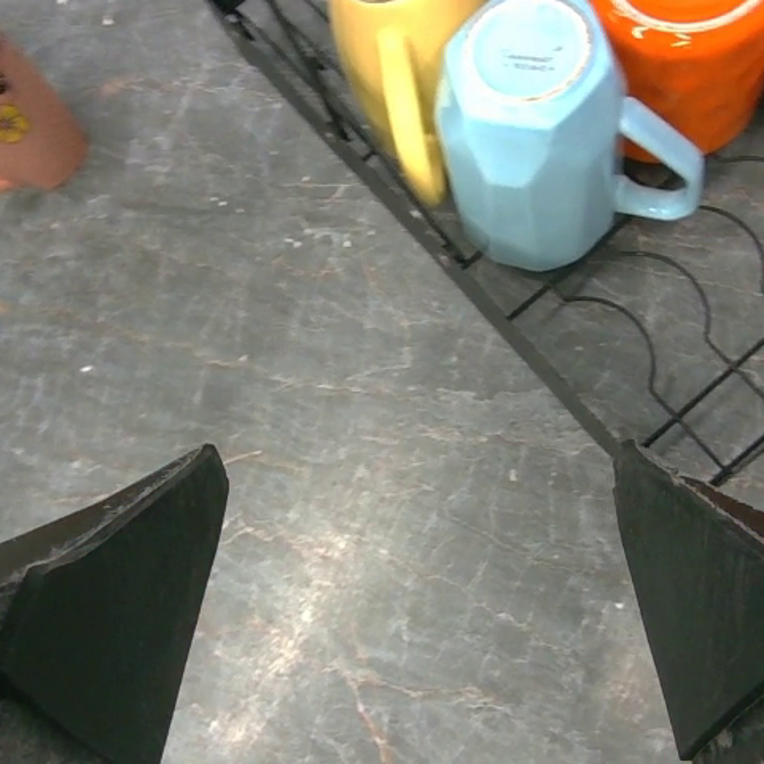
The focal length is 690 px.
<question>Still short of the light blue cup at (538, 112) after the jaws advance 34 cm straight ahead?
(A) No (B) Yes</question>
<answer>(A) No</answer>
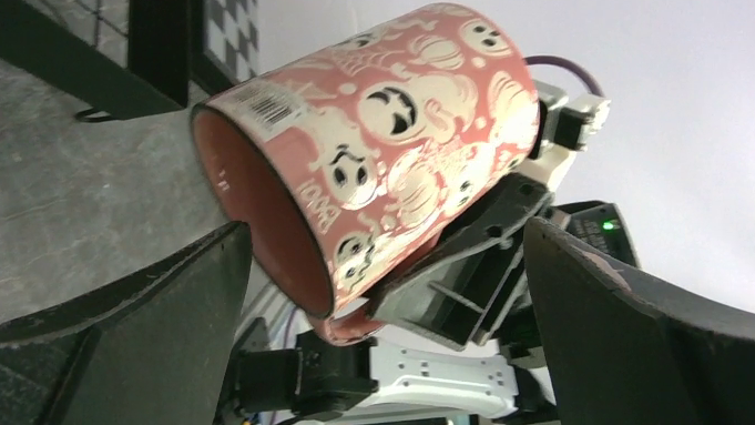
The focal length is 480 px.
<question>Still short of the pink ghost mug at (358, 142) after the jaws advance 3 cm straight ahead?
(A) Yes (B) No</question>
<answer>(B) No</answer>
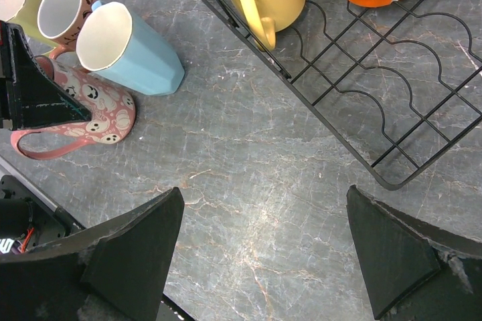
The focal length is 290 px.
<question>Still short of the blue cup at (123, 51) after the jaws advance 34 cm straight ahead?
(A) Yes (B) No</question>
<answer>(B) No</answer>
